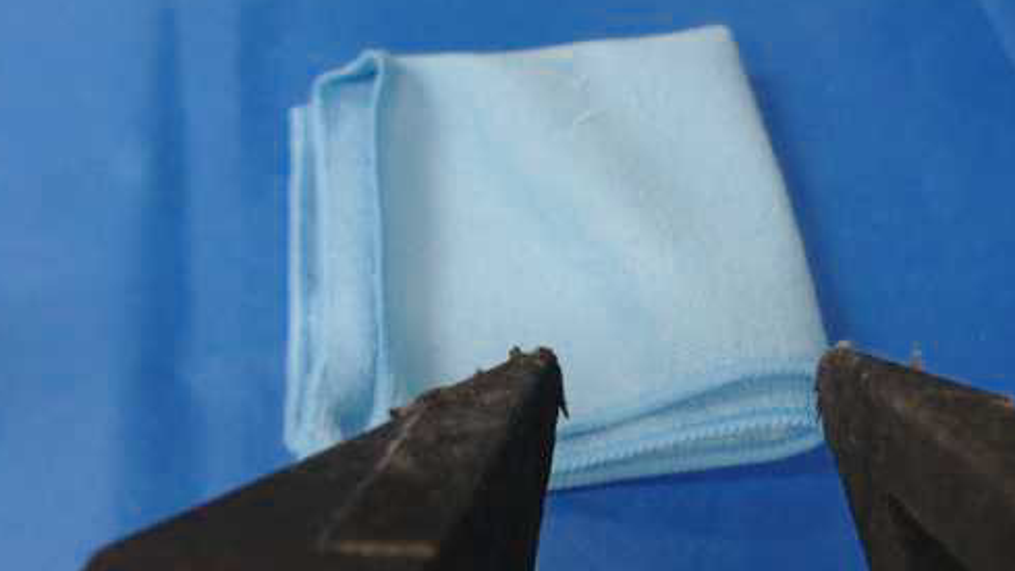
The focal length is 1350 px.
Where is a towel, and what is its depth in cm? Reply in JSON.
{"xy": [580, 202], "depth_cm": 39.4}
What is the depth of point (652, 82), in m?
0.422
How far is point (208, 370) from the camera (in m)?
0.382
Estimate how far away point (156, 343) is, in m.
0.389
